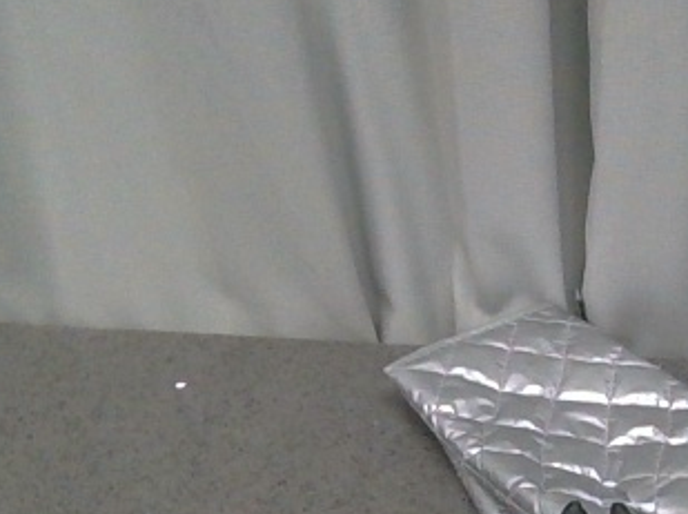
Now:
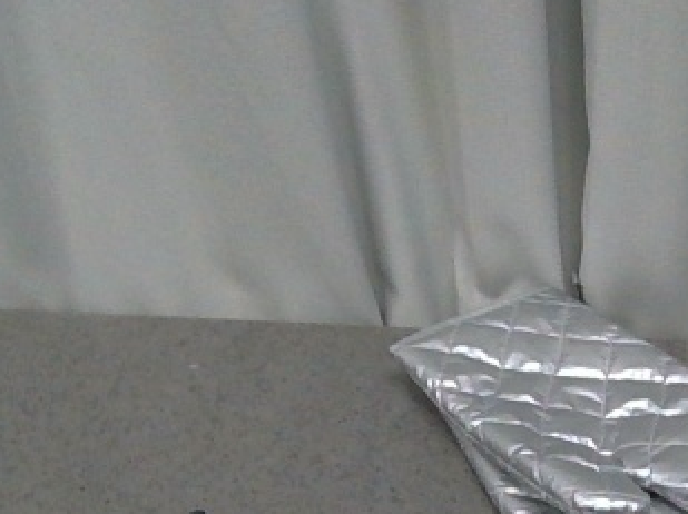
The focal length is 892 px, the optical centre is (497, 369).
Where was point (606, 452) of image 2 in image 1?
[610, 484]
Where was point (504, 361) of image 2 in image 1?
[503, 384]
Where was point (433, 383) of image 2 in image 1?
[429, 408]
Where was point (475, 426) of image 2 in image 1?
[473, 454]
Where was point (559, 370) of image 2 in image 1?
[561, 394]
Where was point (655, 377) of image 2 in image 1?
[661, 402]
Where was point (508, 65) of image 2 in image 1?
[510, 75]
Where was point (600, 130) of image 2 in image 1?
[605, 143]
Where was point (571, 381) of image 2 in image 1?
[573, 406]
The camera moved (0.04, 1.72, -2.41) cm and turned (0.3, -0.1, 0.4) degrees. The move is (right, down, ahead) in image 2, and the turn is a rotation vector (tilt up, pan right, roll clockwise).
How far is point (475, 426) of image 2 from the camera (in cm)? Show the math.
Match in image 1: (473, 454)
Lens distortion: small
Without the rotation = (473, 454) rotated by (-0.3, 0.1, -0.4) degrees = (475, 459)
Disparity in y = 459 - 426 = 33 px
Pixels from centre = 459 - 369 = 90 px
Depth = (focal length * move down - pixels from centre * move ahead) / disparity = (892 * 1.72 - 90 * (-2.41)) / 33 = (1534.24 - (-216.9)) / 33 = 1751.14 / 33 = 53.1 cm
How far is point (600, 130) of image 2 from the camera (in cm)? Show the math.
Match in image 1: (605, 143)
Lens distortion: small
Without the rotation = (605, 143) rotated by (-0.3, 0.1, -0.4) degrees = (605, 147)
Disparity in y = 147 - 130 = 17 px
Pixels from centre = 147 - 369 = -222 px
Depth = (focal length * move down - pixels from centre * move ahead) / disparity = (892 * 1.72 - (-222) * (-2.41)) / 17 = (1534.24 - 535.02) / 17 = 999.22 / 17 = 58.8 cm
